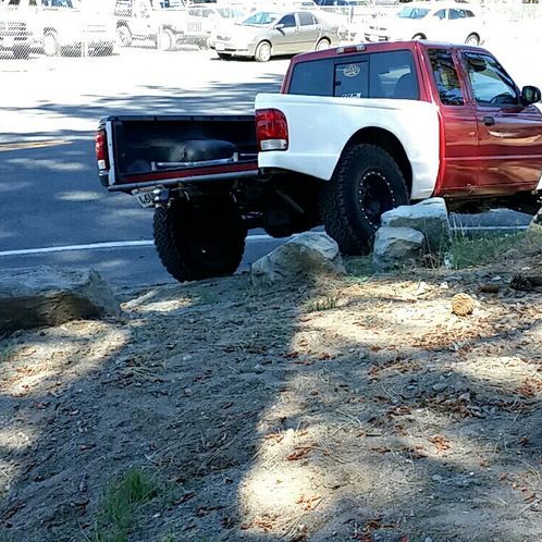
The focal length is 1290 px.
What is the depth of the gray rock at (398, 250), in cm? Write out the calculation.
Edges: (373, 247), (425, 247)
Physical size ≈ 33.9 cm
Size in pixels = 425 - 373 = 52 px
Distance from the camera = focal length · physical size / size in pixels = 1290 · 33.9 / 52 = 841.0 cm
